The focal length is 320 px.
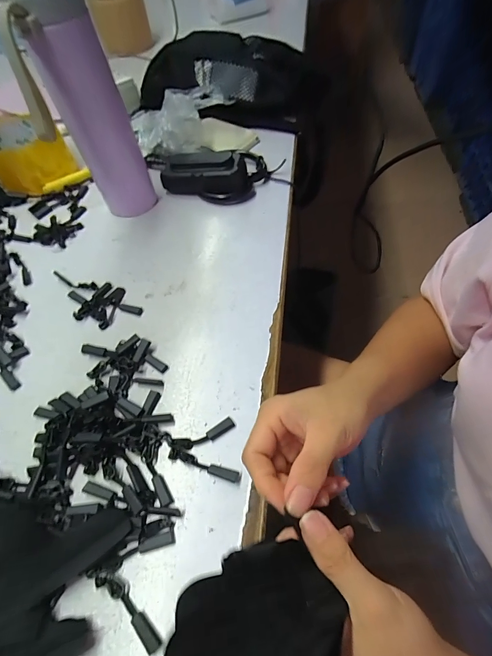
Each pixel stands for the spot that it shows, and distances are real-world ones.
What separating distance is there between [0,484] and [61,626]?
0.114m

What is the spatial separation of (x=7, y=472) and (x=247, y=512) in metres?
0.196

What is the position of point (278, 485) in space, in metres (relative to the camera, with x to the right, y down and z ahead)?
(0.020, 0.098, 0.187)

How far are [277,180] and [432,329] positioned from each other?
0.932ft

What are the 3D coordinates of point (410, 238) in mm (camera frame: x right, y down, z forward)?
(949, -497, 1874)

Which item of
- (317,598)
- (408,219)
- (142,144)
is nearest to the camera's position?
(317,598)

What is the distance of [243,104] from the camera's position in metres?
0.514

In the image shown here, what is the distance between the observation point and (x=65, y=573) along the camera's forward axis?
0.203 m

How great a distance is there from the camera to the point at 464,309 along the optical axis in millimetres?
258

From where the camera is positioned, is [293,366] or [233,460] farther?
[293,366]

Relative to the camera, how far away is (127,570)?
210mm

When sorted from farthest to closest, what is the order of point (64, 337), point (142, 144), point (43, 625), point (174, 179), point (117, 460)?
point (142, 144)
point (174, 179)
point (64, 337)
point (117, 460)
point (43, 625)

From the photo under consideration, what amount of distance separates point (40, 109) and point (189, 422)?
0.960 feet

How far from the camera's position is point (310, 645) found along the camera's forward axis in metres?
0.123

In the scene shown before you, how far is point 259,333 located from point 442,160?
2.040m

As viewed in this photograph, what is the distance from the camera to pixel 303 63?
22.09 inches

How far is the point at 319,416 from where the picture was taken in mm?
202

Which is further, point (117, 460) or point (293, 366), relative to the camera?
point (293, 366)

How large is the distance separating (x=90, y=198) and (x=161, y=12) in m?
0.549

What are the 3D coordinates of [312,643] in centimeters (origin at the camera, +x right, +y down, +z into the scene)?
(2.9, 13.8, 12.4)

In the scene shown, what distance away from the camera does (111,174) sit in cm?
42.1

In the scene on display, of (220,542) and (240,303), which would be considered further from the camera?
(240,303)

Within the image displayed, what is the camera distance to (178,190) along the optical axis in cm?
44.8
